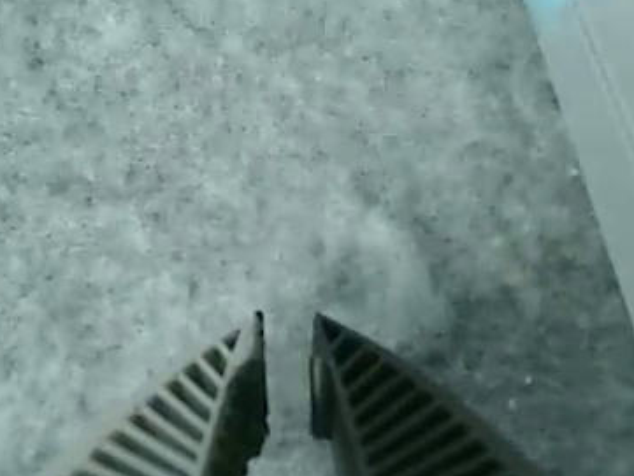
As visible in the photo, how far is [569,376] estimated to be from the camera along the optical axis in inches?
5.25

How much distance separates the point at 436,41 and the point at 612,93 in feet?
0.109

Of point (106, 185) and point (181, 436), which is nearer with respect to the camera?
point (181, 436)

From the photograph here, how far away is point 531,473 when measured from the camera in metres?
0.089

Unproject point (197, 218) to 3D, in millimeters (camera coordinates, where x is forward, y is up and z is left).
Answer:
(146, 4, 22)

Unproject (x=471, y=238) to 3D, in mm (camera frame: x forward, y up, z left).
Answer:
(140, 0, -27)

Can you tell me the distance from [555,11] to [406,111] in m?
0.033

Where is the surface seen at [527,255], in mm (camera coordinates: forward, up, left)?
(138, -3, -37)

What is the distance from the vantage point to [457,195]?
0.141 metres

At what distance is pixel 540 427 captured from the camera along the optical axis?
0.435 ft

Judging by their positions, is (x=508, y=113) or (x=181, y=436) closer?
(x=181, y=436)

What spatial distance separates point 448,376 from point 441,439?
0.040 m

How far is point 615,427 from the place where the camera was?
131mm

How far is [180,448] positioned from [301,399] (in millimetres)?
40

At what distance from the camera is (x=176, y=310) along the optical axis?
144 mm

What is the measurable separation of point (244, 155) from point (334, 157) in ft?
0.055

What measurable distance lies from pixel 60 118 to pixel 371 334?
7.2cm

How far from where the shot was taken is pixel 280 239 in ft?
0.471

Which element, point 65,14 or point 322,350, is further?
point 65,14

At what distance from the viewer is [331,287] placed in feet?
0.463

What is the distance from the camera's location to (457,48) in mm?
146
